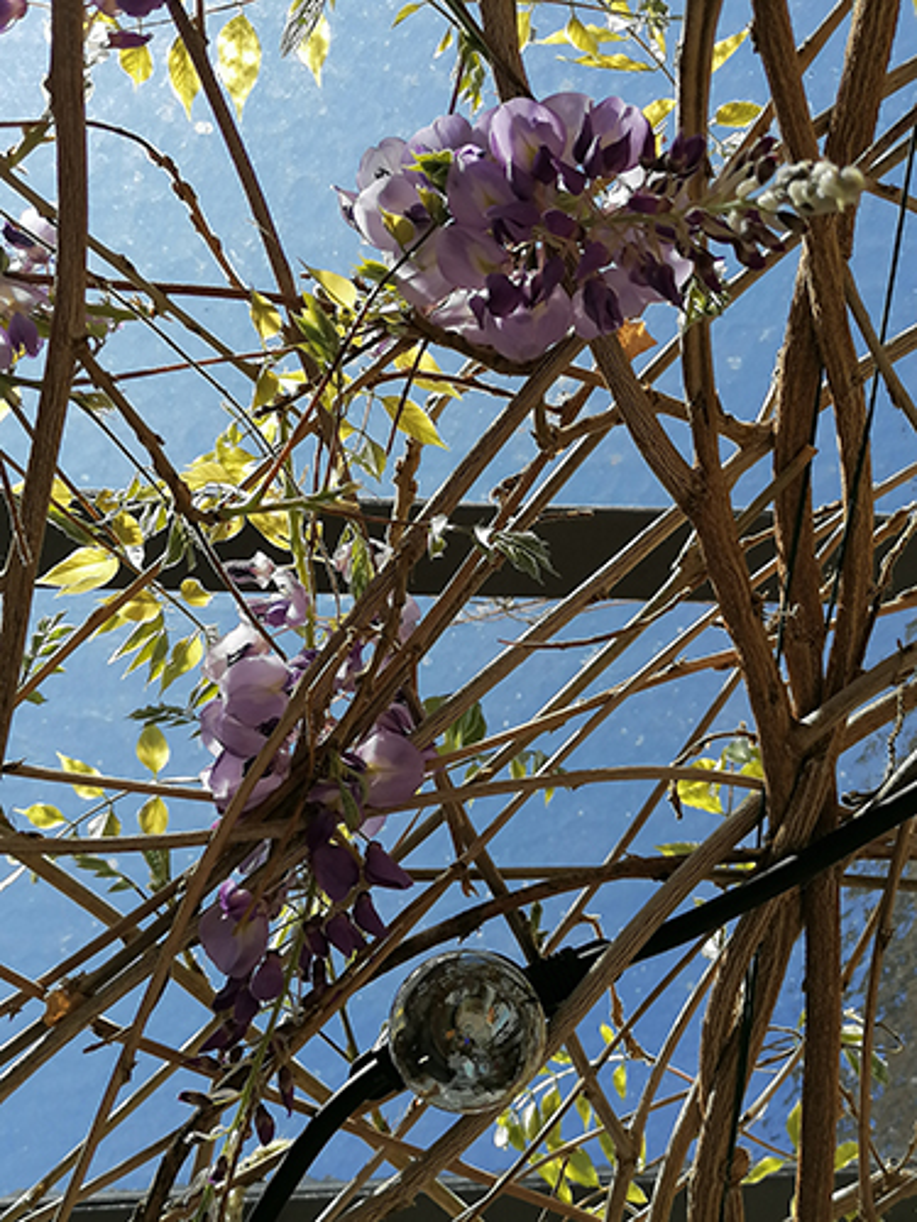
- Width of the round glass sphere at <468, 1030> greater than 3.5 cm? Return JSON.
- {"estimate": true}
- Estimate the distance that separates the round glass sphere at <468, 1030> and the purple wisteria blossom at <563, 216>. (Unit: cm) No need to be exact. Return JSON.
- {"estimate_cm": 26}
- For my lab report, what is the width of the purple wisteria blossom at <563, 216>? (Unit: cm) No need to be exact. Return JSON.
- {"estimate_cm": 7}
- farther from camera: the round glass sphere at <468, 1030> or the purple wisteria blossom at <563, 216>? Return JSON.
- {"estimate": "round glass sphere"}
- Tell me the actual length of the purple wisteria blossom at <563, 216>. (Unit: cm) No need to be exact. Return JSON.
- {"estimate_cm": 14}
